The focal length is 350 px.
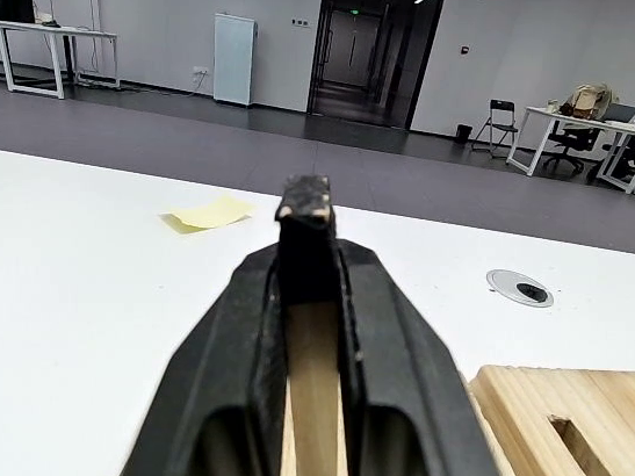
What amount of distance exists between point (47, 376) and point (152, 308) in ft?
0.217

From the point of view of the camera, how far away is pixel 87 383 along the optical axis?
0.182 meters

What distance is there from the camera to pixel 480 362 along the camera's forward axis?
230mm

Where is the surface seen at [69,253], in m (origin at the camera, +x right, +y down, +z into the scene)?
(-0.191, 0.012, 0.278)

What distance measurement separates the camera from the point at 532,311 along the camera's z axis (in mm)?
299

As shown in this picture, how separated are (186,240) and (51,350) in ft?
0.459

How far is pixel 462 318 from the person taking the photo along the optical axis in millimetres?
277

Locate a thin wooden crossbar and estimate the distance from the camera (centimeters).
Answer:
(310,357), 8.1 centimeters

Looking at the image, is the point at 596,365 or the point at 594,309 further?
the point at 594,309

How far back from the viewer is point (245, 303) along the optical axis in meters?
0.068

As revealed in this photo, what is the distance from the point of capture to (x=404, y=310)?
6.6 cm

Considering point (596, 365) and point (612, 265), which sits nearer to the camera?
point (596, 365)

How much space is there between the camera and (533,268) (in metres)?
0.369

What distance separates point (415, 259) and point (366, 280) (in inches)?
11.51

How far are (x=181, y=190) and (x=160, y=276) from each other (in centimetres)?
17.7

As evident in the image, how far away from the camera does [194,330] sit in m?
0.066

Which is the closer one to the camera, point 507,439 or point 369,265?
point 369,265

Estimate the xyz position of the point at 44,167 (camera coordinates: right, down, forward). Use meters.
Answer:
(-0.312, -0.080, 0.414)
